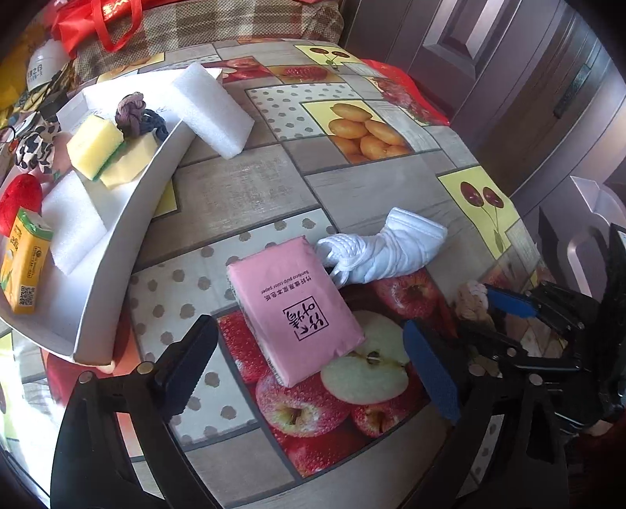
<question>Depth check: is the surface at (285, 139) in front of the surface at (373, 323) from the camera's point of view?
a: Yes
b: No</question>
<answer>b</answer>
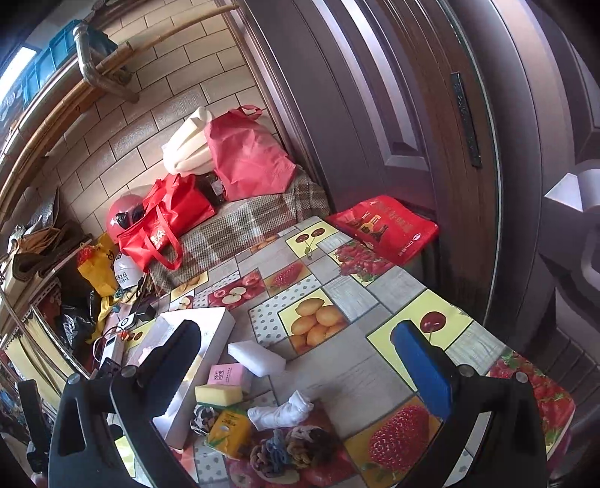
<question>Depth check: is the surface at (112, 331) in front of the surface at (488, 270) from the camera's point of view?
a: No
b: Yes</question>
<answer>a</answer>
